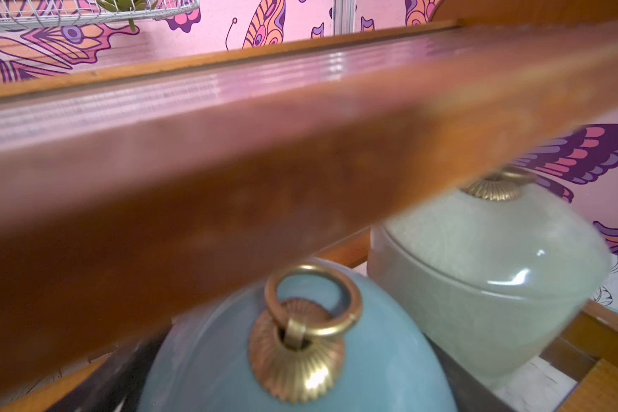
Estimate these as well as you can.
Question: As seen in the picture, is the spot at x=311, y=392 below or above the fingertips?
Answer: below

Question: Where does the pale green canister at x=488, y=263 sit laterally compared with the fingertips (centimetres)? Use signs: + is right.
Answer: +6.8

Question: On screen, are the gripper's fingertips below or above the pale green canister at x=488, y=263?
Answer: below

